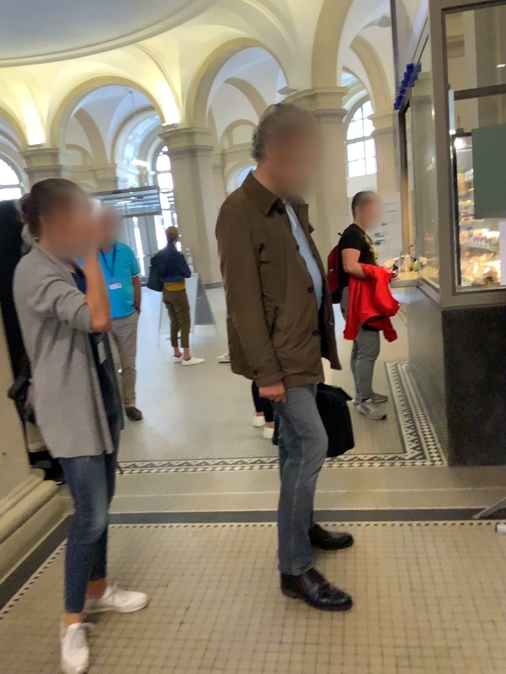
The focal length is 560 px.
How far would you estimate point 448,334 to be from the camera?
10.4 ft

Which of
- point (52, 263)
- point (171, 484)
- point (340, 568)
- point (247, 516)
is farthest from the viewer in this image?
point (171, 484)

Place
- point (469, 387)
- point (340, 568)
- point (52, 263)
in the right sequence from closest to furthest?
1. point (52, 263)
2. point (340, 568)
3. point (469, 387)

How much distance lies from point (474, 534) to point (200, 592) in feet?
4.18

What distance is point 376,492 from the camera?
3.04 m

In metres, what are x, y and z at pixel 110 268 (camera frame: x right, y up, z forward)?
(-0.48, 0.22, 1.88)

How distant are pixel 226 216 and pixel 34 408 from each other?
1035mm

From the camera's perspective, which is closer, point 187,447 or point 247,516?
point 247,516

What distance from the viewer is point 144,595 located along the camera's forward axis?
2.35 meters

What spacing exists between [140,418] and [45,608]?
219 centimetres

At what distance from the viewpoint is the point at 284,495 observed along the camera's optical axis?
225 cm

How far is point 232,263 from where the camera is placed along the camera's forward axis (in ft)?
6.99

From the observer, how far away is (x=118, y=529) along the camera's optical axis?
2.93 m

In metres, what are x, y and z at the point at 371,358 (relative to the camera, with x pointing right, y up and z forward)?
(0.91, -0.18, 4.31)

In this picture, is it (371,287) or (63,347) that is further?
(371,287)

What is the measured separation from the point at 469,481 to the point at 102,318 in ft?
7.39

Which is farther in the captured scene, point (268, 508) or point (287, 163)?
point (268, 508)

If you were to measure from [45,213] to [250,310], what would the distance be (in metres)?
0.81

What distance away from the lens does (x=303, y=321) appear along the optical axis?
220 cm

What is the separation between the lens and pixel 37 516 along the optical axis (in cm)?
295

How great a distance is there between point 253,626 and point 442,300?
1.94 metres

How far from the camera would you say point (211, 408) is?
486 centimetres

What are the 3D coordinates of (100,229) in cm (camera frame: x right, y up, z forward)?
(-53, 36, 191)
